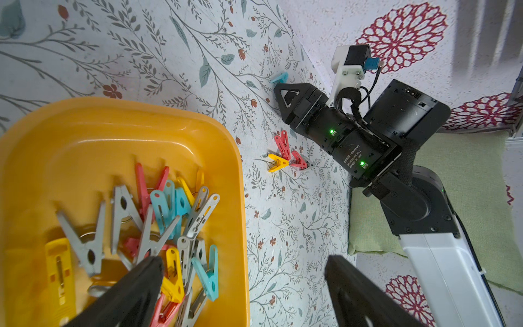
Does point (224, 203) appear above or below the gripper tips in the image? above
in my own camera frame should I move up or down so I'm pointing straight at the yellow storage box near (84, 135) up
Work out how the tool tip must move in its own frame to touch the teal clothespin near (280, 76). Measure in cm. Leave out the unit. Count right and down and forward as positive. (6.5, -6.7, 33.1)
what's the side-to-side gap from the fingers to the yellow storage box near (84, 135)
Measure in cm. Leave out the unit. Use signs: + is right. -13.4
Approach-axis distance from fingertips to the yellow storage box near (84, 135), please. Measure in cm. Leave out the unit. 8.1
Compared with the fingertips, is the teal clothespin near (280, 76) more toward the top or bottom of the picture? top
